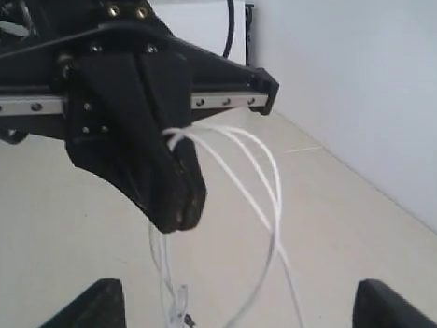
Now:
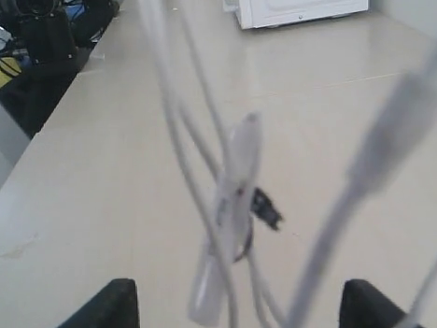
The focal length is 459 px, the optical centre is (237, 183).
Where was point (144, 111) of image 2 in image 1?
[49, 184]
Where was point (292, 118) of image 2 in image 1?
hidden
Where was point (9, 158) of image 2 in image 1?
out of view
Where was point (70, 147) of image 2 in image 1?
out of view
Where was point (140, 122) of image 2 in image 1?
[47, 195]
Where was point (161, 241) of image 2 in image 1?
hidden
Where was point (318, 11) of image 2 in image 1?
hidden
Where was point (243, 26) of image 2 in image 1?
hidden
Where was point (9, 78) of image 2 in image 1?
out of view
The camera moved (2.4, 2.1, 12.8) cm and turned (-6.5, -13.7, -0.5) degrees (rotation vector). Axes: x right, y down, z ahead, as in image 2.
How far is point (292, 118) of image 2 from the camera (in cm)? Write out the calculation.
Match in image 1: hidden, so can't triangulate
Depth ≈ 67.0 cm
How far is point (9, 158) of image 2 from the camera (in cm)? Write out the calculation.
Match in image 1: out of view, so can't triangulate
Depth ≈ 127.3 cm
